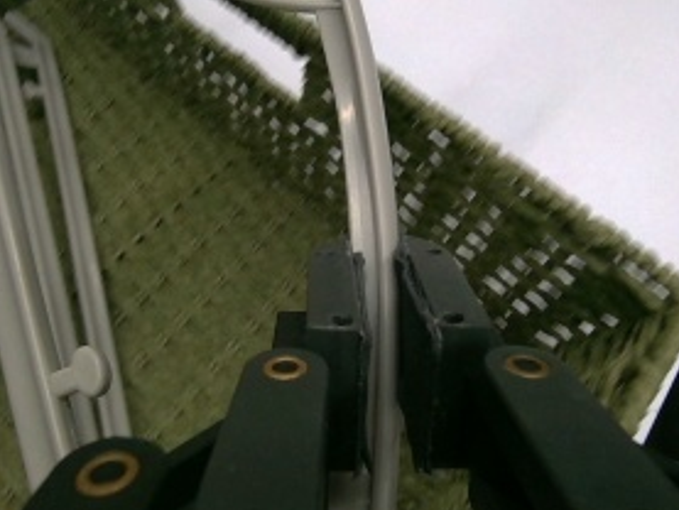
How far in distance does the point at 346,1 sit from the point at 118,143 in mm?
220

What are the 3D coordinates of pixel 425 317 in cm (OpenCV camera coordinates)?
(1.3, 1.0, 8.2)

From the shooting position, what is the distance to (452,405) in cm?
7.9

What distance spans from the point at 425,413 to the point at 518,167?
0.356 ft

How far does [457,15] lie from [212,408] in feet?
0.989

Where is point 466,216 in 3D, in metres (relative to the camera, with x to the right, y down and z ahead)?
(0.047, -0.014, 0.198)

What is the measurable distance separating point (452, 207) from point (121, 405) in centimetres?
16.1

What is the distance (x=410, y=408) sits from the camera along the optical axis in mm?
88

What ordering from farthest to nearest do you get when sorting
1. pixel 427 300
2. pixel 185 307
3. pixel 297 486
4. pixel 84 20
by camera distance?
pixel 84 20, pixel 185 307, pixel 427 300, pixel 297 486

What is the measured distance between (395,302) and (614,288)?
10.9 cm

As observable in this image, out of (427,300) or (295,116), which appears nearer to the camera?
(427,300)

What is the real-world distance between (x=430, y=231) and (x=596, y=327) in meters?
0.071

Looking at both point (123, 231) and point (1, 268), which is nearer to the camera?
point (1, 268)

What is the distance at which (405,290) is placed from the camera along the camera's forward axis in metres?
0.091

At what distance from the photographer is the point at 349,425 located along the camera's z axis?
80 millimetres

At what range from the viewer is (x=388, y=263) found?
9.6cm

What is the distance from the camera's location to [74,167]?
0.269 metres

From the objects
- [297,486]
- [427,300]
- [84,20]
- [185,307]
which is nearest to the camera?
[297,486]

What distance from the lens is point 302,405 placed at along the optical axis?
65mm

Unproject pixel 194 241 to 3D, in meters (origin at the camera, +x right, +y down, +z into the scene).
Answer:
(-0.073, -0.007, 0.268)

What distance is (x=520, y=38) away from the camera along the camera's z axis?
0.367 metres

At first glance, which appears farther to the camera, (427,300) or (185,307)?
(185,307)

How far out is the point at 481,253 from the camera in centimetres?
20.9
